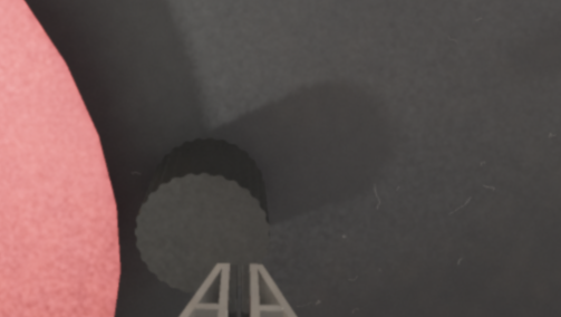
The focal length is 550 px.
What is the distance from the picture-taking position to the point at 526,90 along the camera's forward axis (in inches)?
6.93

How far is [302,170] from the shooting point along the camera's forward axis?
0.18 m

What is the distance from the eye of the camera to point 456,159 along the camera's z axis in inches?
7.18

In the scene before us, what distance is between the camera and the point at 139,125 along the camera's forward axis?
171mm

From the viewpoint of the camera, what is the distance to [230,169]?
15.5 cm

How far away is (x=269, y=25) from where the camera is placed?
0.534 feet

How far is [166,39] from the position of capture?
0.531 ft
